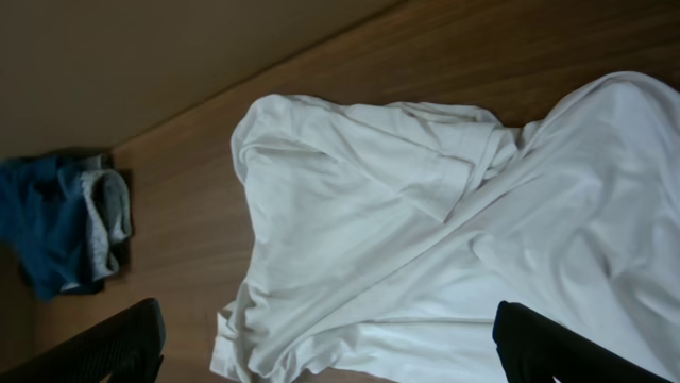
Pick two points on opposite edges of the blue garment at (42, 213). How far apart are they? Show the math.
True size ≈ 26.3 cm
Opposite edges: (39, 159), (48, 299)
Size in the image = √((48 − 39)² + (299 − 159)²) = 140 px
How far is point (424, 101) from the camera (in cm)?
33.8
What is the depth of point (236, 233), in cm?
46.5
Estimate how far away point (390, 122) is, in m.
0.34
